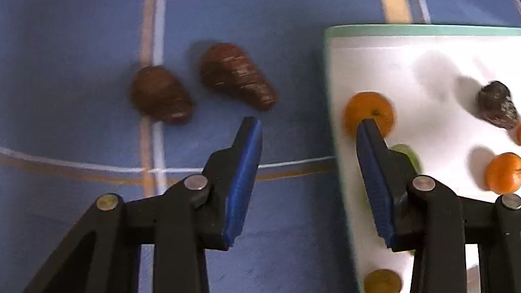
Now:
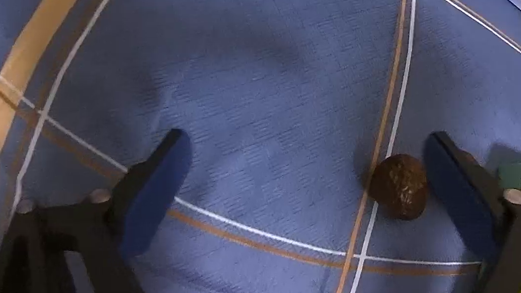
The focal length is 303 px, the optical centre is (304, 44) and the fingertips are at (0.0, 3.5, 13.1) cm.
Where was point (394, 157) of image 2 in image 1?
[142, 73]
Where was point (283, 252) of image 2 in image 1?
[92, 177]
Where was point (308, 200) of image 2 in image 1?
[98, 131]
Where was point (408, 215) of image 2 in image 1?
[180, 119]
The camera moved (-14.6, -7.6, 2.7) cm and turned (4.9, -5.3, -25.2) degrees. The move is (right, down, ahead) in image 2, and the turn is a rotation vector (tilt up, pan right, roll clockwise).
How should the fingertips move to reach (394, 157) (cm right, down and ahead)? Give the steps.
Match in image 1: (142, 73)
Lens distortion: too large to triangulate
Depth by eye ≈ 16.2 cm
Right of the camera ≈ 5.2 cm
Down from the camera ≈ 6.5 cm
Offset = (right, down, depth) − fingertips = (5.2, 6.5, 16.2) − (0.0, 3.5, 13.1) = (5.2, 3.0, 3.1) cm
If I closed now, would that point be between the fingertips? no
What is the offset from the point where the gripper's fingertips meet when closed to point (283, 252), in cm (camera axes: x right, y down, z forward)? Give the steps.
Match in image 1: (92, 177)
Lens distortion: too large to triangulate
Depth by eye ≈ 13.7 cm
Right of the camera ≈ -1.2 cm
Down from the camera ≈ 11.3 cm
Offset = (right, down, depth) − fingertips = (-1.2, 11.3, 13.7) − (0.0, 3.5, 13.1) = (-1.2, 7.8, 0.6) cm
If I closed now, would that point be between the fingertips? no
